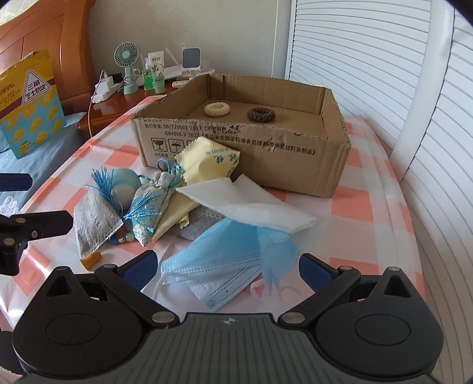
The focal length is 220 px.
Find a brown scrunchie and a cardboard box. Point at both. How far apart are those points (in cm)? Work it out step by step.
Brown scrunchie: at (261, 114), depth ≈ 34.9 cm
Cardboard box: at (236, 147), depth ≈ 23.0 cm
Difference in the image plane ≈ 10.1 cm
Depth difference = 34.9 - 23.0 = 11.9 cm
Straight-line distance = √(difference in the image plane² + depth difference²) = √(10.1² + 11.9²) = 15.6 cm
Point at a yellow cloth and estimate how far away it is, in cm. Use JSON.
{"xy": [207, 161], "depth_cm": 21.0}
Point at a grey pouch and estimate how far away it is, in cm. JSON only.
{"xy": [93, 220], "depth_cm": 20.1}
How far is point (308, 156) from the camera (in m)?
0.212
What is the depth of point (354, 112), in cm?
48.2
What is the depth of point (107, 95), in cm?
68.9
